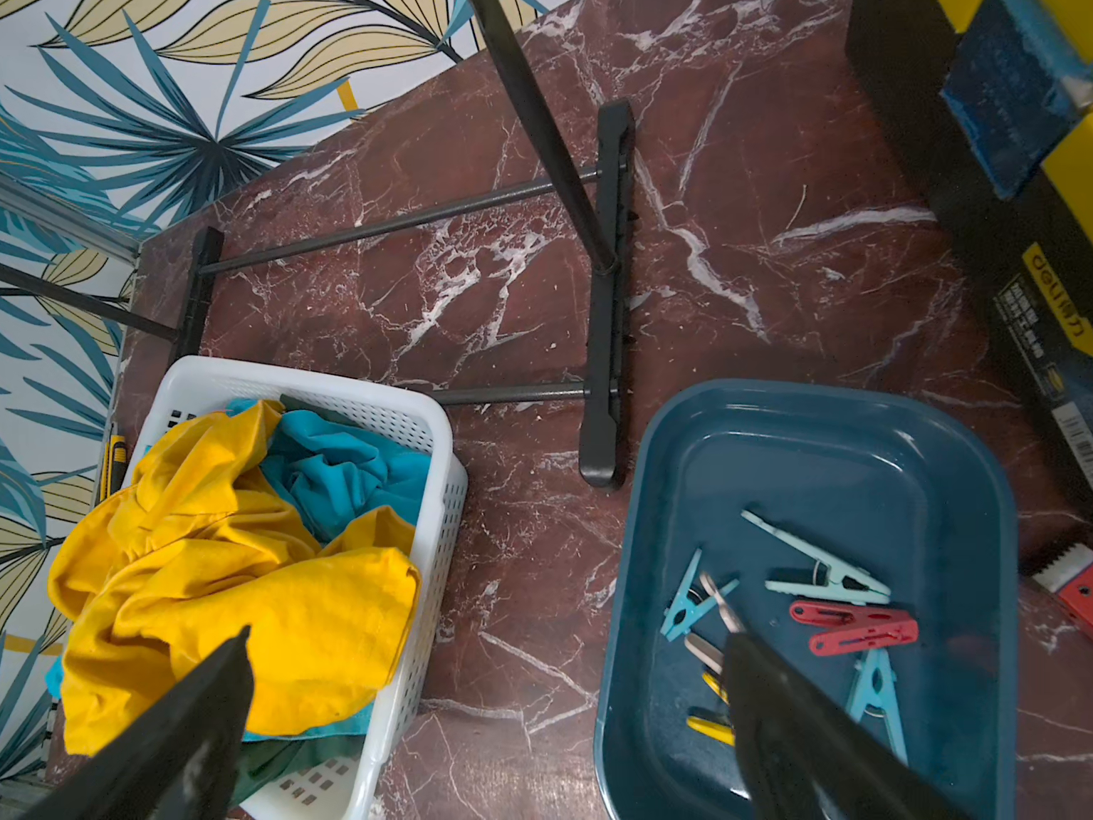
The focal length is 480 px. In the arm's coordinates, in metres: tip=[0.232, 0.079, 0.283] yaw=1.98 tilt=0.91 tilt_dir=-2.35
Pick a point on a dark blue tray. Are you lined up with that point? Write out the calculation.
Dark blue tray: at (650, 556)
Where the gripper would land if lowered vertically: (662, 606)
Gap right in the picture ≈ -0.002 m
Gap up in the picture ≈ 0.028 m
Picture right, in the arm's axes = (cos(yaw), sin(yaw)) = (cos(1.98), sin(1.98)) = (-0.398, 0.917)
Picture up, in the arm's axes = (-sin(yaw), cos(yaw)) = (-0.917, -0.398)
Move = gap right × picture right + gap up × picture up = -0.002 × (-0.398, 0.917) + 0.028 × (-0.917, -0.398) = (-0.025, -0.013) m
New position = tip + move = (0.232, 0.079) + (-0.025, -0.013) = (0.207, 0.066) m
Length of the move = √((-0.025)² + (-0.013)²) = 0.028 m
Lined up (within 0.02 m)? 0.028 ≥ 0.02, so no
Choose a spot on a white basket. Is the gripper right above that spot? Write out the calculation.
White basket: at (442, 484)
Where the gripper would land if lowered vertically: (662, 606)
Gap right in the picture ≈ -0.114 m
Gap up in the picture ≈ 0.067 m
Picture right, in the arm's axes = (cos(yaw), sin(yaw)) = (cos(1.98), sin(1.98)) = (-0.398, 0.917)
Picture up, in the arm's axes = (-sin(yaw), cos(yaw)) = (-0.917, -0.398)
Move = gap right × picture right + gap up × picture up = -0.114 × (-0.398, 0.917) + 0.067 × (-0.917, -0.398) = (-0.016, -0.131) m
New position = tip + move = (0.232, 0.079) + (-0.016, -0.131) = (0.216, -0.052) m
Length of the move = √((-0.016)² + (-0.131)²) = 0.132 m
Lined up (within 0.02 m)? 0.132 ≥ 0.02, so no
